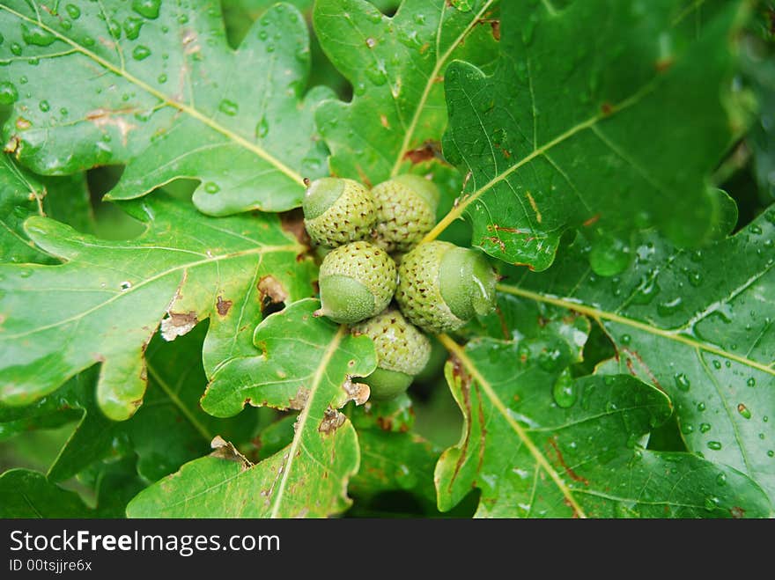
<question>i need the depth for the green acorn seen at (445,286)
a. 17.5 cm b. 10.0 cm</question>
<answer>a. 17.5 cm</answer>
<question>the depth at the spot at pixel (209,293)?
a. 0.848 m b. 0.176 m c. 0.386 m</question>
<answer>b. 0.176 m</answer>
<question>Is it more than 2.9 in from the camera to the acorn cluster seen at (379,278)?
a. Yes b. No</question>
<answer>a. Yes</answer>
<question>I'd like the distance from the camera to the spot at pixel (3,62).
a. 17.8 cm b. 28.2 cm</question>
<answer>a. 17.8 cm</answer>
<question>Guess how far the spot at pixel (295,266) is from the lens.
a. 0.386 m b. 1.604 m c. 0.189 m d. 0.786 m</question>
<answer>c. 0.189 m</answer>
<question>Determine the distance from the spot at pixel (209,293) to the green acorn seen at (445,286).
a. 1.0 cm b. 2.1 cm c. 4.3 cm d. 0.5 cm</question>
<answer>c. 4.3 cm</answer>
